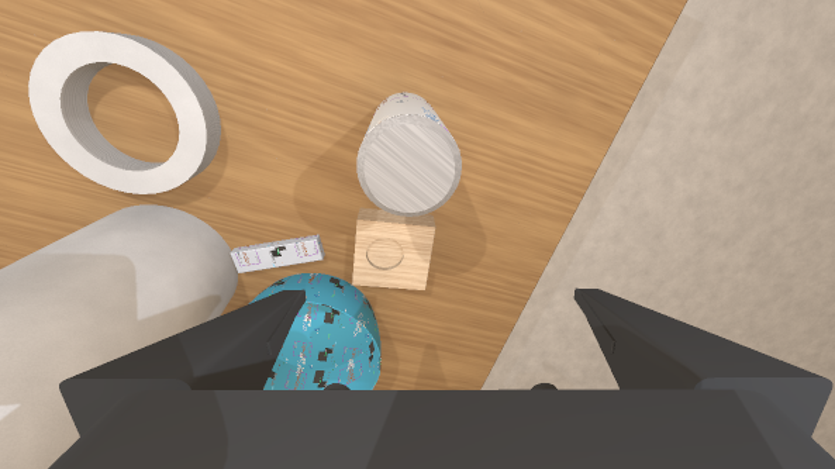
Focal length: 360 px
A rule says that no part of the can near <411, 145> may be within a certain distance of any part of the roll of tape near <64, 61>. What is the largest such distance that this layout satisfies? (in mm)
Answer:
120
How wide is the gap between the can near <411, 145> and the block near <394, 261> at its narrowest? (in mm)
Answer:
51
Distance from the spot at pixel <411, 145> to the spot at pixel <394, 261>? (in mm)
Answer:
172
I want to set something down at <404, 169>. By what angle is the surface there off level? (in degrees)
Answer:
0
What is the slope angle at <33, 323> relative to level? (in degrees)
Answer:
90
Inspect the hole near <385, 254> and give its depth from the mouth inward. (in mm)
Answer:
5
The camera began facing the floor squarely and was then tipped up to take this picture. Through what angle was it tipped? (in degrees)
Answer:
26
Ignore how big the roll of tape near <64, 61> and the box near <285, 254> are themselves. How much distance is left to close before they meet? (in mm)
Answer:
70
